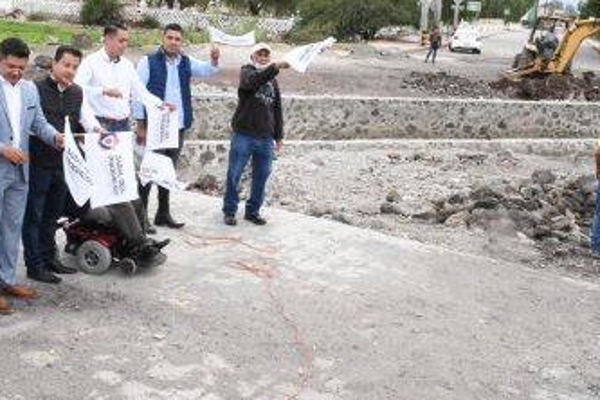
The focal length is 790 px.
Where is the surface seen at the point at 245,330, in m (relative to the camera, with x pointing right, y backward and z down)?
(-0.40, -5.87, 0.97)

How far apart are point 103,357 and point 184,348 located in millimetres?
577

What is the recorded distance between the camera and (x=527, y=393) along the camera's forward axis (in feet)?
17.7

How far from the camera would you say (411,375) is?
5441 mm

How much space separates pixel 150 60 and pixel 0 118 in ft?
8.45

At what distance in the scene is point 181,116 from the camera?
7.96m

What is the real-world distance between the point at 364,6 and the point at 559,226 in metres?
42.6

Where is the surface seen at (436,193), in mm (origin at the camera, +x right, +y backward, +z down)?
(2026, -12097, -99)

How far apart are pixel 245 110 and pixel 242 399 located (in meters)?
4.04

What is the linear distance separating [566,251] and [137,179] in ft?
16.4

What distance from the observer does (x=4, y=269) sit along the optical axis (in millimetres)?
5836

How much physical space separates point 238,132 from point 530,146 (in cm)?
1026

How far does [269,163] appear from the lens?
8457 mm

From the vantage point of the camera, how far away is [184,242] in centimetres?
788

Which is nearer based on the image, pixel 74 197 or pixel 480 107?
pixel 74 197

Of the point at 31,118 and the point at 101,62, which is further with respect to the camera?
the point at 101,62

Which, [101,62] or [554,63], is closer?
[101,62]

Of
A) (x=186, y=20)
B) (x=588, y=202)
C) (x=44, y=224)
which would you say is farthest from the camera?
(x=186, y=20)

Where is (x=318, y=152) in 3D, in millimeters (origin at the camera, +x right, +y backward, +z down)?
(314, -14391, -866)

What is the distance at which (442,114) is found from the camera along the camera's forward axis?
18328 mm

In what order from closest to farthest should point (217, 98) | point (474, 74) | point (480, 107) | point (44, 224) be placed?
point (44, 224) → point (217, 98) → point (480, 107) → point (474, 74)

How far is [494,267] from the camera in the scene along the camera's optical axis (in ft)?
27.1

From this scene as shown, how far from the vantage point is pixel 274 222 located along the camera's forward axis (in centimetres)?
893
